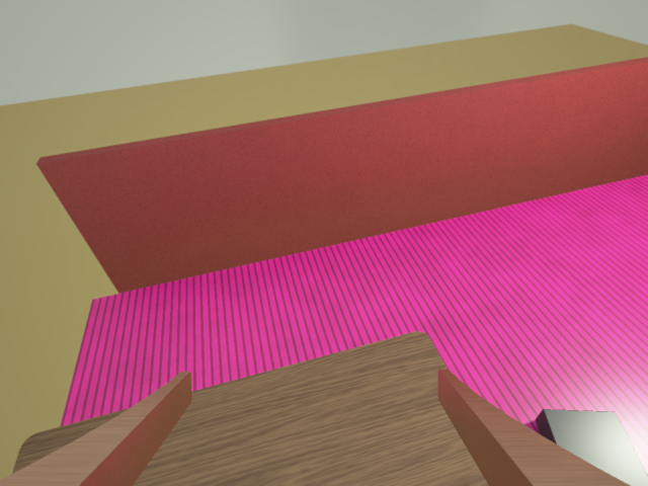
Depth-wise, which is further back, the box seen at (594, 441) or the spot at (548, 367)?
The more distant is the spot at (548, 367).

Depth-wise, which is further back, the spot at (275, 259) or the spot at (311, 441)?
The more distant is the spot at (275, 259).

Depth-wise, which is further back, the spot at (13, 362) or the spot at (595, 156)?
The more distant is the spot at (13, 362).

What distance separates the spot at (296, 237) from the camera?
75.8 centimeters.

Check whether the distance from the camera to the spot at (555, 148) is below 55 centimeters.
no

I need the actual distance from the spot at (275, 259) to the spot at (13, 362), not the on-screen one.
About 157.9 centimeters.

